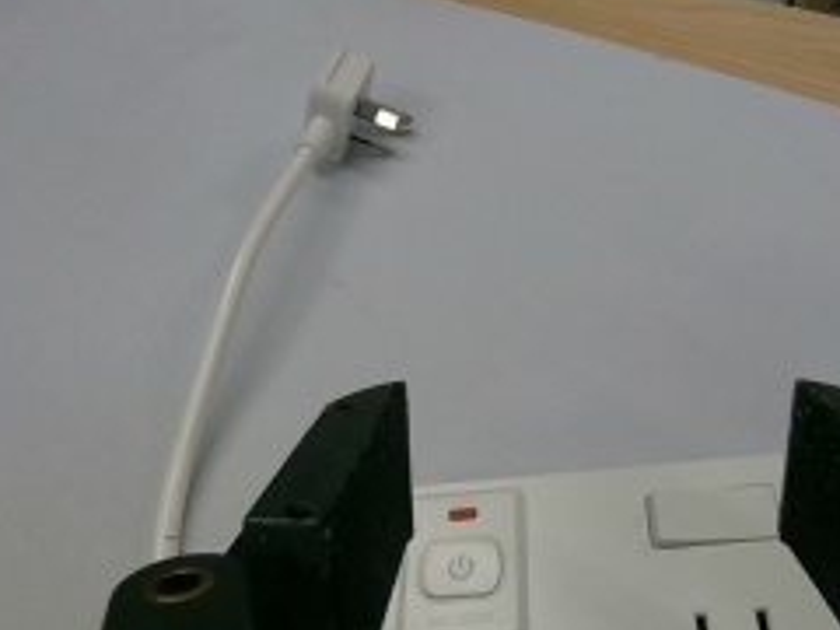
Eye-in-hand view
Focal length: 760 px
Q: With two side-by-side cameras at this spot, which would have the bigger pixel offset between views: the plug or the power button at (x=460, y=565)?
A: the power button
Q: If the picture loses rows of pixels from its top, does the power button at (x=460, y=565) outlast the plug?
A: yes
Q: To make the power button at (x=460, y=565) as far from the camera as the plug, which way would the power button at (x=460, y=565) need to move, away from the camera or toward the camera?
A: away from the camera
